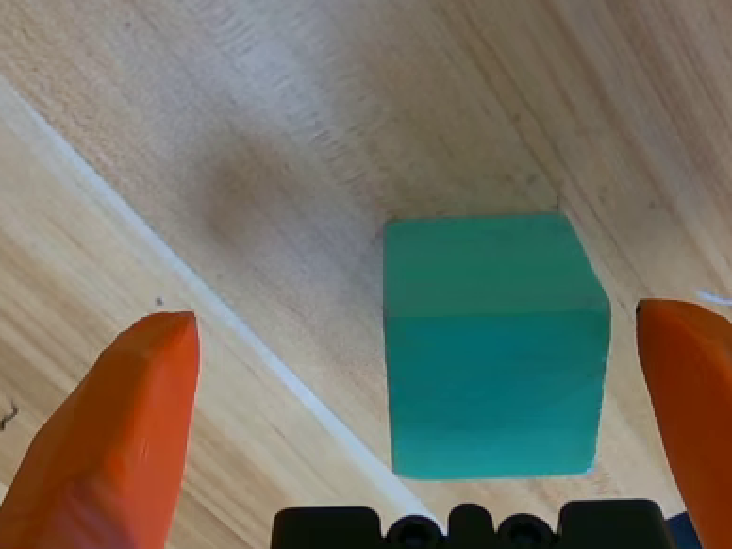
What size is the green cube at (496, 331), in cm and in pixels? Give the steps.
Physical size ≈ 5.4 cm
Endpoints: (493, 218), (502, 476)
Apparent size = √((502 − 493)² + (476 − 218)²) = 258 px
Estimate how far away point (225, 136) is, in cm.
15.7
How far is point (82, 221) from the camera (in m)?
0.167
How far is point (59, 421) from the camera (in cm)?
10.5
